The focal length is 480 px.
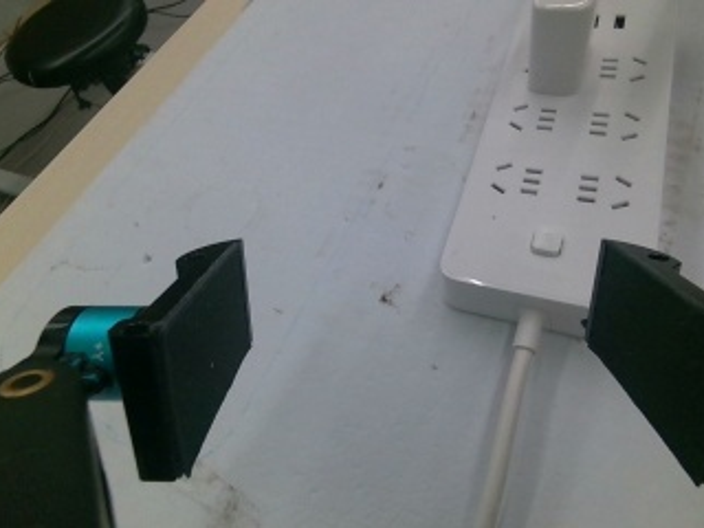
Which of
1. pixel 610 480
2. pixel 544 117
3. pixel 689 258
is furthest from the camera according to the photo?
pixel 544 117

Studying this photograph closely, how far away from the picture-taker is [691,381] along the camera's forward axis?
74 millimetres

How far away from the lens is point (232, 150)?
1.089ft

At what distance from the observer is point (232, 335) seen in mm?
99

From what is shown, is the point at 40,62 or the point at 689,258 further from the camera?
the point at 40,62

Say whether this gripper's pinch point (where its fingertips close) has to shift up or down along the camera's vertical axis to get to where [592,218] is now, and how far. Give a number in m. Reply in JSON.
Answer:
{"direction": "up", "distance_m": 0.027}

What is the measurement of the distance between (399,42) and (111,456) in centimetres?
31.8

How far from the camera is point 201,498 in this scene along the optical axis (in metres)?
0.214

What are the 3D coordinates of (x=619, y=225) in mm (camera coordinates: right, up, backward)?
(115, 17, -199)

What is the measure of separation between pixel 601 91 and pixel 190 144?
267 millimetres

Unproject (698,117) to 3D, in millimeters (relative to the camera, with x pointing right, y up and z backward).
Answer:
(190, 81, -251)

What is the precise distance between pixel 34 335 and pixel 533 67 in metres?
0.320

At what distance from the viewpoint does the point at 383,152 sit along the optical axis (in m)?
0.295

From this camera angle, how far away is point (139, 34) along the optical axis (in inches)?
41.91

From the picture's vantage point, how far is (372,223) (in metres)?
0.269

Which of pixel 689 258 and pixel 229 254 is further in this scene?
pixel 689 258

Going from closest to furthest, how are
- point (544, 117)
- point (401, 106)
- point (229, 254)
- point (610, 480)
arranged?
point (229, 254), point (610, 480), point (544, 117), point (401, 106)

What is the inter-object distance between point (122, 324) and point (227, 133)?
11.51 inches

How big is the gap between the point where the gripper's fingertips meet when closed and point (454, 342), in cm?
11.6

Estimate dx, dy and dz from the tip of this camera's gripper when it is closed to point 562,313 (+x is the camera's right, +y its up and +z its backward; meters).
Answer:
(0.072, -0.013, -0.081)

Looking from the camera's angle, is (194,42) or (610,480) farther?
(194,42)

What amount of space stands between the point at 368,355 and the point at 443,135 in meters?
0.145

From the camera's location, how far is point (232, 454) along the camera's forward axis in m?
0.220

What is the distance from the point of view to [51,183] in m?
0.376

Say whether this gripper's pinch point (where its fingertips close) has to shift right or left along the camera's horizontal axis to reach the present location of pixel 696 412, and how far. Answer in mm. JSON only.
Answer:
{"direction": "right", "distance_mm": 40}

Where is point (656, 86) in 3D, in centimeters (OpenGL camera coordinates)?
(15.4, 9.0, -23.2)

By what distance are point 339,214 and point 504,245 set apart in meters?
0.105
